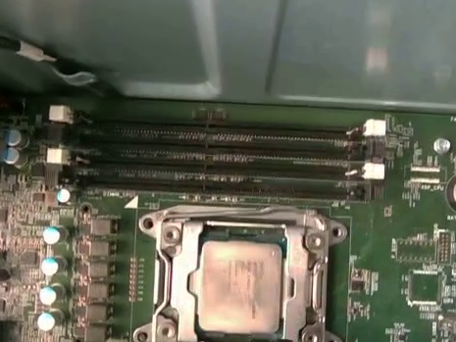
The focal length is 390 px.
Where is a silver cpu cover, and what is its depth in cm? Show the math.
Location: (242, 270)
Opposite edges: (155, 280), (326, 287)
Span in the image = sqrt((326 - 155)**2 + (287 - 280)**2) = 171 px
Actual span ~ 8.3 cm
Depth = focal length * actual span / span in the image = 390 * 8.3 / 171 = 18.9 cm
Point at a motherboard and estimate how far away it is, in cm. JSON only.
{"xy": [123, 239], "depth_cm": 19.3}
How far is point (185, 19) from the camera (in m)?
0.13
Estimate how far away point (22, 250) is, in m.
0.19
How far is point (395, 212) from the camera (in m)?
0.20
